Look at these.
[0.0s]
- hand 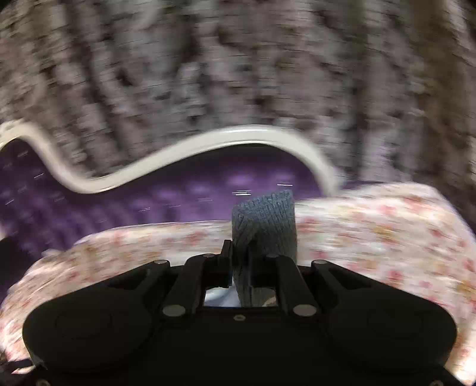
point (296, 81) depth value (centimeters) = 43.3
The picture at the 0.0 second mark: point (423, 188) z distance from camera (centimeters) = 37.0
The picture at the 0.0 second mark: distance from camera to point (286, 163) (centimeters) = 51.8
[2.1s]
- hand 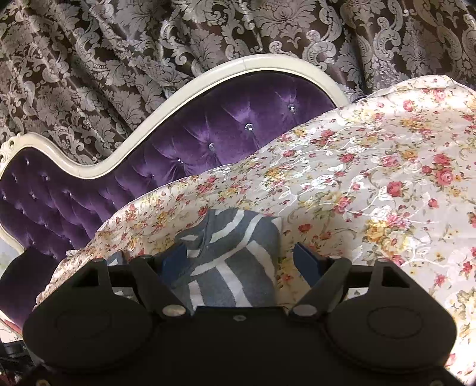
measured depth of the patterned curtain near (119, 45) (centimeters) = 37.9
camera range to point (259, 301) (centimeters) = 18.3
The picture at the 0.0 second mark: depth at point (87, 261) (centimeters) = 50.2
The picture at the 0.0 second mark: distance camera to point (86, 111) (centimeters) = 48.5
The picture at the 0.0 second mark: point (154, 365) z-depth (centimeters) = 3.6
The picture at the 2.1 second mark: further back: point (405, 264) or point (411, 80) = point (411, 80)
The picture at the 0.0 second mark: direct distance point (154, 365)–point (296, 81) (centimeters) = 50.8
